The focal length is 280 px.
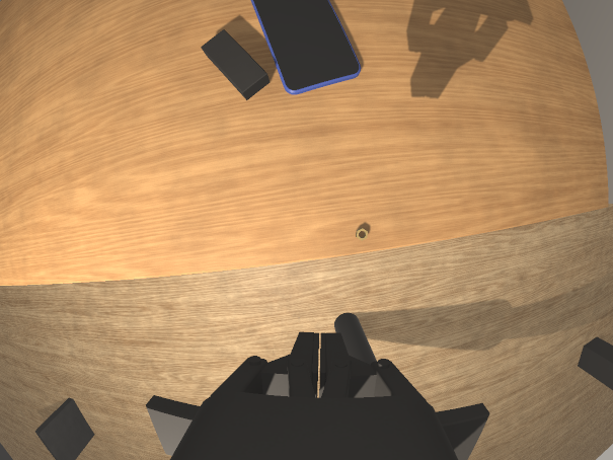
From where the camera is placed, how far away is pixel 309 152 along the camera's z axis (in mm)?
236

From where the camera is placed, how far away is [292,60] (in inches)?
8.52

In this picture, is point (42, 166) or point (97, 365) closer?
point (42, 166)

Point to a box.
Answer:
(236, 64)

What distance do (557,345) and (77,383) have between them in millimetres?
2643

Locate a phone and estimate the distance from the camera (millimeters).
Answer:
[303, 34], 213 millimeters

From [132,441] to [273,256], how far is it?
1.717 metres

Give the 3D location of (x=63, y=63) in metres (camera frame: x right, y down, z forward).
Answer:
(-0.310, -0.208, 0.213)

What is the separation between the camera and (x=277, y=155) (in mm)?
236

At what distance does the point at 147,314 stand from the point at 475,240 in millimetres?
1293

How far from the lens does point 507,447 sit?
3.671 feet

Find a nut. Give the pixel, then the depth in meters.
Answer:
(364, 237), 0.241 meters

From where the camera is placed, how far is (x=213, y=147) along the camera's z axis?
0.766 feet

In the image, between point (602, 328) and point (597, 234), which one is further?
point (602, 328)

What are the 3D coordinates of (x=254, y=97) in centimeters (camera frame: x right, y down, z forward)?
(-4.7, -11.8, 22.8)

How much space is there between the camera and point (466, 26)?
0.218 meters

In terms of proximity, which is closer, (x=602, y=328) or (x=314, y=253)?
(x=314, y=253)

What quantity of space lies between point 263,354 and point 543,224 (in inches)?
50.98

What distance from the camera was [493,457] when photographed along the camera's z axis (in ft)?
3.697

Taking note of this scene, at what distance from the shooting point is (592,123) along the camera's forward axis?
0.757 feet
